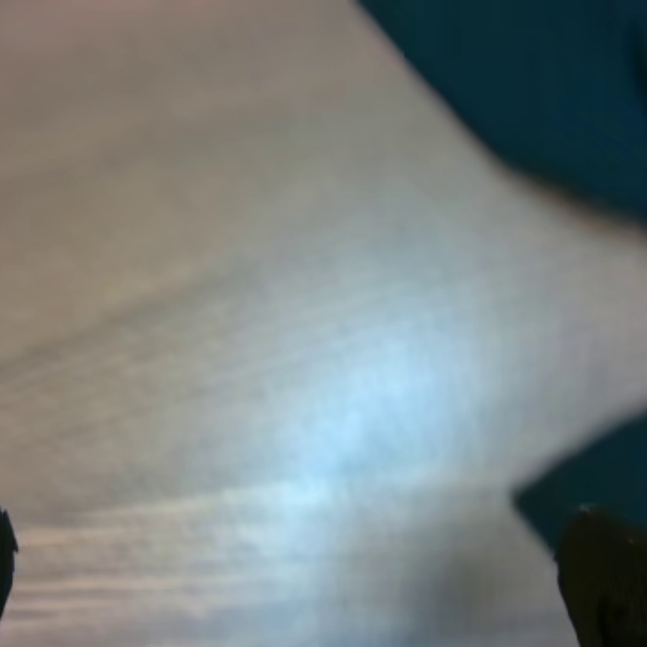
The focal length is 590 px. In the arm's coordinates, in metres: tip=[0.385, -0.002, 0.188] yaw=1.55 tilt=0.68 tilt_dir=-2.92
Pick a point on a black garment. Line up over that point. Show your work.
Black garment: at (622, 96)
Going straight down, the gripper lands at: (363, 484)
Error right in the picture ≈ 0.136 m
Error up in the picture ≈ 0.191 m
Picture right, in the arm's axes = (cos(yaw), sin(yaw)) = (cos(1.55), sin(1.55)) = (0.021, 1.000)
Picture up, in the arm's axes = (-sin(yaw), cos(yaw)) = (-1.000, 0.021)
Move = error right × picture right + error up × picture up = 0.136 × (0.021, 1.000) + 0.191 × (-1.000, 0.021) = (-0.188, 0.140) m
New position = tip + move = (0.385, -0.002) + (-0.188, 0.140) = (0.197, 0.138) m
Distance to move = √((-0.188)² + 0.140²) = 0.234 m
Lined up before the move (within 0.02 m)? 0.234 ≥ 0.02, so no
